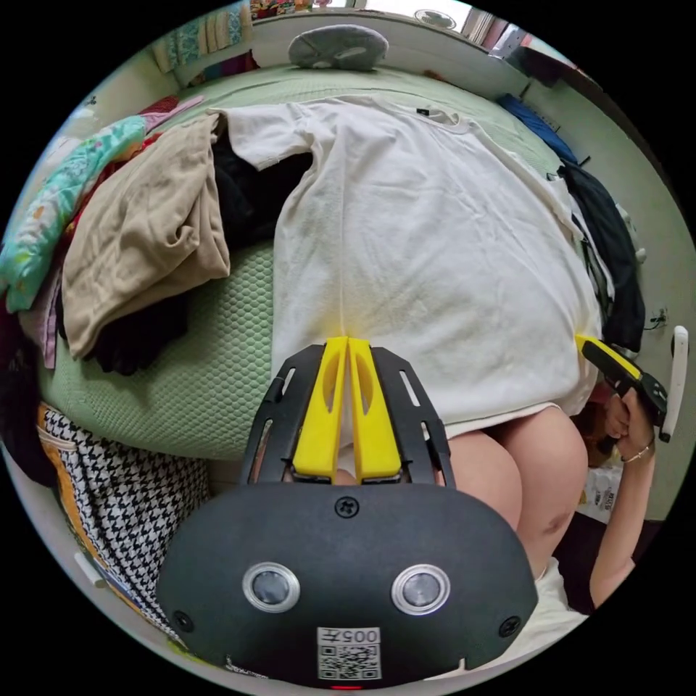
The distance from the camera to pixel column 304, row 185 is 0.180 meters.
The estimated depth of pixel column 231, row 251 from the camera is 0.191 meters.
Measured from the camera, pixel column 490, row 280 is 0.212 meters away.
